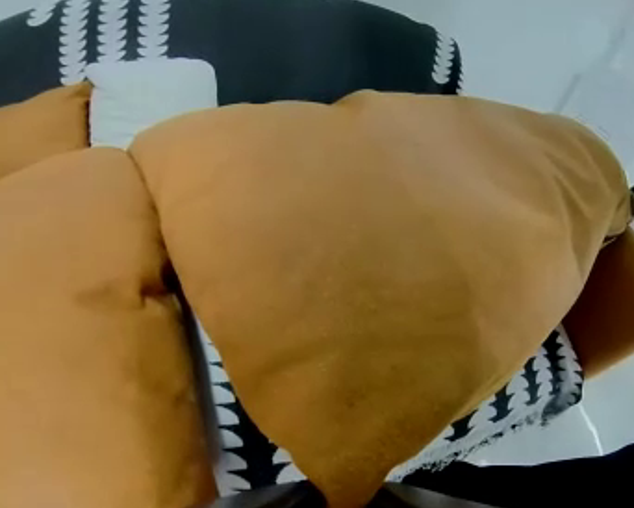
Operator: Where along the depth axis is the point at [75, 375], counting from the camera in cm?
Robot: About 9.0 centimeters.
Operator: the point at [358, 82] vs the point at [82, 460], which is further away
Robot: The point at [358, 82] is more distant.
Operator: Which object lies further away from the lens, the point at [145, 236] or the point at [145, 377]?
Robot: The point at [145, 236] is deeper.
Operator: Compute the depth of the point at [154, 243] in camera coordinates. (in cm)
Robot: Roughly 16.2 centimeters from the viewpoint.
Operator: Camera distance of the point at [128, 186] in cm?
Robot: The depth is 18.6 centimeters.
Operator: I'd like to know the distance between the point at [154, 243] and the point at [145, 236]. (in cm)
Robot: Somewhere around 0.7 centimeters.
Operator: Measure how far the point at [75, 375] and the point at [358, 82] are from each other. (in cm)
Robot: Roughly 59.7 centimeters in a straight line.
